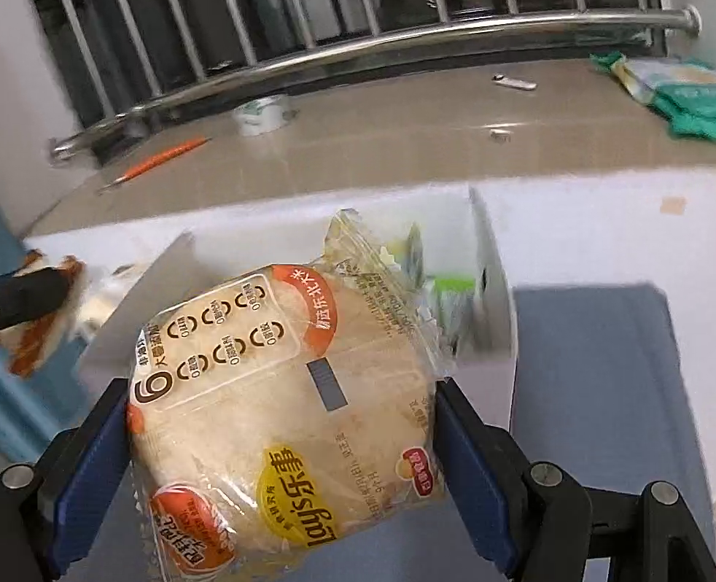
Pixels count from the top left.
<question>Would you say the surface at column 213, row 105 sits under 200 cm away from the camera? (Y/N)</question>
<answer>Y</answer>
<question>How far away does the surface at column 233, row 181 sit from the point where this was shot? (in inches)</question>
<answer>It's about 20.3 in away.</answer>
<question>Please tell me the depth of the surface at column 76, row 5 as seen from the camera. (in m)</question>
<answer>It's roughly 0.677 m from the lens.</answer>
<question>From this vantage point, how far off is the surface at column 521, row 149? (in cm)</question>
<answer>41.4 cm from the camera.</answer>
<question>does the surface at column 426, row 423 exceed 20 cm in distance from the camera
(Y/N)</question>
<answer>N</answer>
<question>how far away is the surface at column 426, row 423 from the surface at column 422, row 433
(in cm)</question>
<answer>Around 0.3 cm.</answer>
